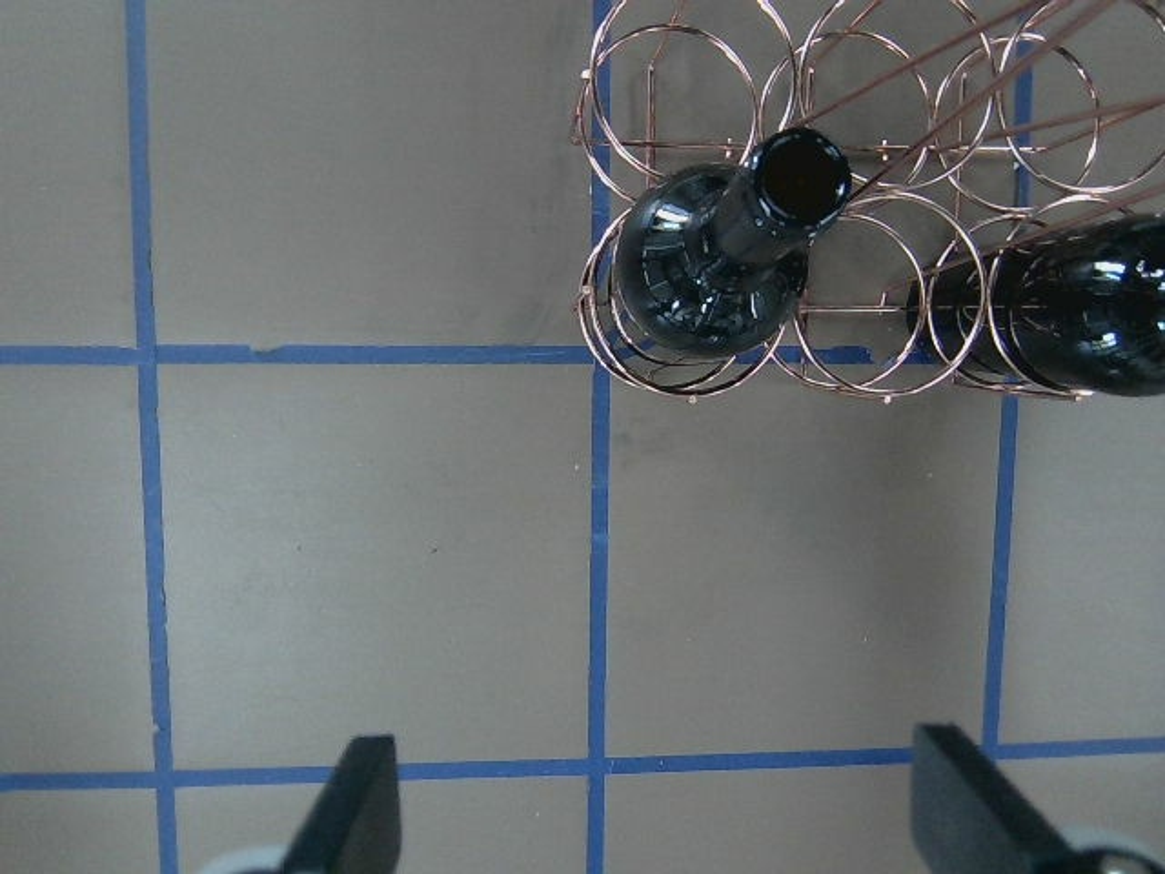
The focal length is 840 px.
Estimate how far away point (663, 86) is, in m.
0.451
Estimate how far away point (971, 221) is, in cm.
47.0
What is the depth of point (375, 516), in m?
0.465
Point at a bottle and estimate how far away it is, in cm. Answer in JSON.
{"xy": [714, 244], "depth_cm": 26.8}
